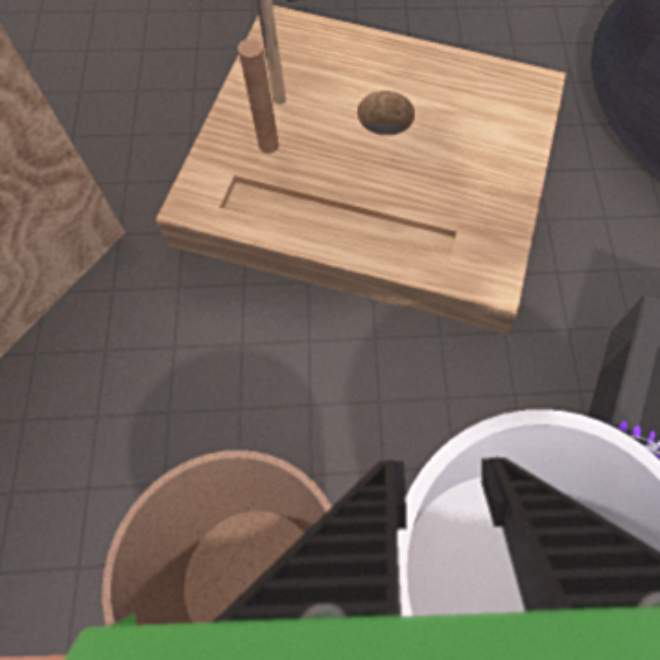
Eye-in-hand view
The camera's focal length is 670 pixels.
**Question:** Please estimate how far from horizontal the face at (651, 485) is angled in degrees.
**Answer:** 89

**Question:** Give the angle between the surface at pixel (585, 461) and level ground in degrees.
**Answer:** 90

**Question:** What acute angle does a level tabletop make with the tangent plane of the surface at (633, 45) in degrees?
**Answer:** 27

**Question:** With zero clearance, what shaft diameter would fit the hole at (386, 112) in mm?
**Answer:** 22

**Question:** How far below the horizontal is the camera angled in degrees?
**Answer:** 67

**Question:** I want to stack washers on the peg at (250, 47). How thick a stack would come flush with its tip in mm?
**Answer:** 46

